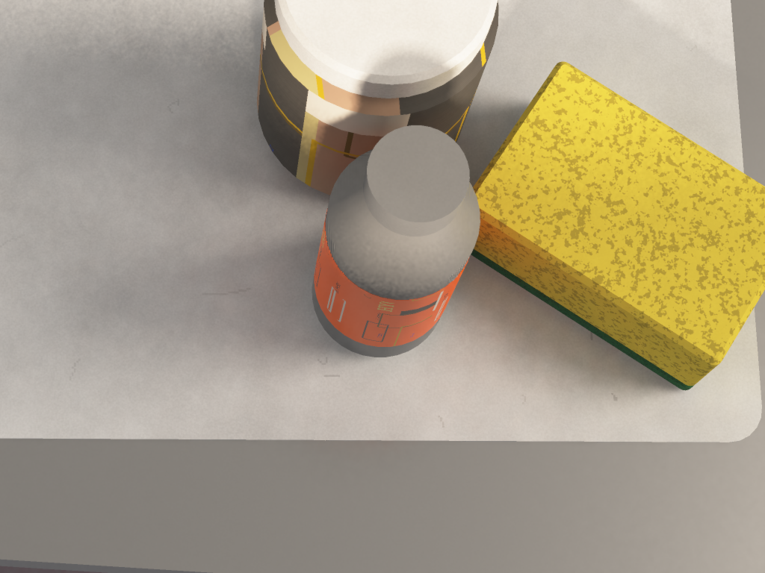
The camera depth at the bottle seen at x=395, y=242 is 51.9 cm.
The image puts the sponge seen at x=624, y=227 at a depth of 59.6 cm.
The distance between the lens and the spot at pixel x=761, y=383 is 62.8 cm.
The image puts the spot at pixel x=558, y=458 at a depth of 61.3 cm.
